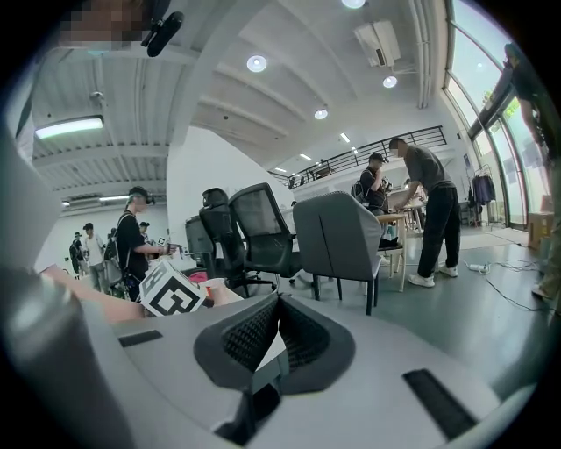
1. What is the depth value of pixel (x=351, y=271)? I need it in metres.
0.55 metres
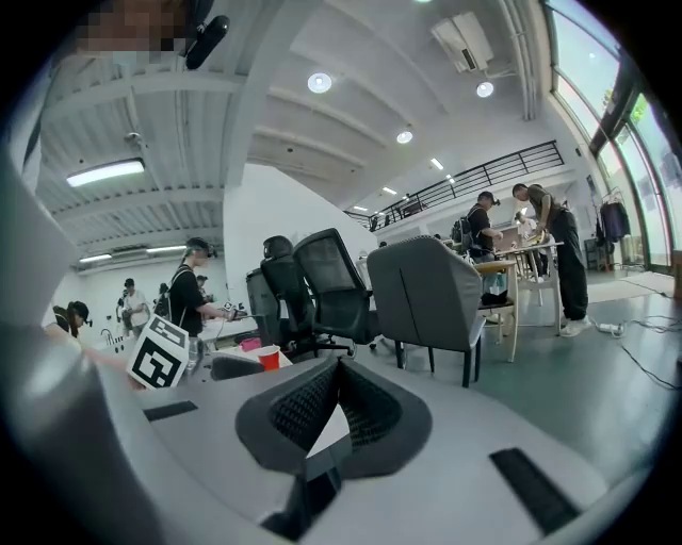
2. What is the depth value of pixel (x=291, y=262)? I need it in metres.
1.21 metres
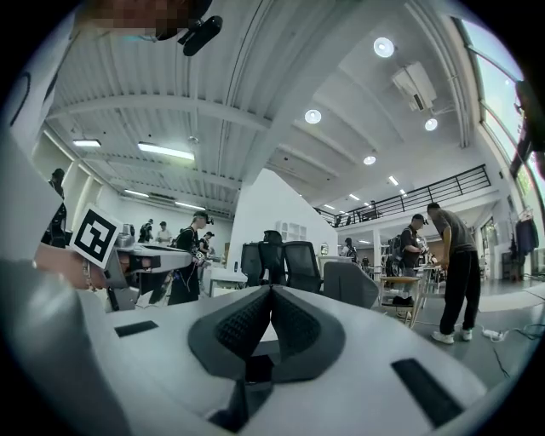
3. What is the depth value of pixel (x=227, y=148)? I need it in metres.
2.13 metres
